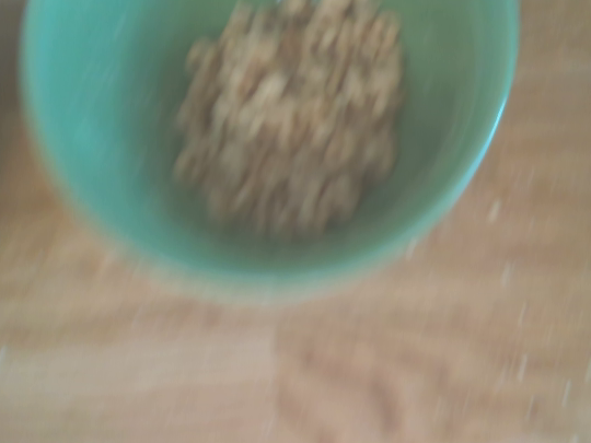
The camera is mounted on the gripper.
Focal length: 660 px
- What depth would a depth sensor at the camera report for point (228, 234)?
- It's about 24.6 cm away.
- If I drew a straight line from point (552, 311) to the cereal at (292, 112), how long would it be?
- Around 12.4 cm.
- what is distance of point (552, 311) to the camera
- 25.1 cm, roughly.
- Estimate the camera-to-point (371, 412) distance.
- 25.0 cm from the camera.
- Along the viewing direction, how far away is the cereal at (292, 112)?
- 24.9 cm.
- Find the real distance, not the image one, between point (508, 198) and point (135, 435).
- They're about 16.9 cm apart.
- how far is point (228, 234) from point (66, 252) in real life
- 6.8 cm or so.
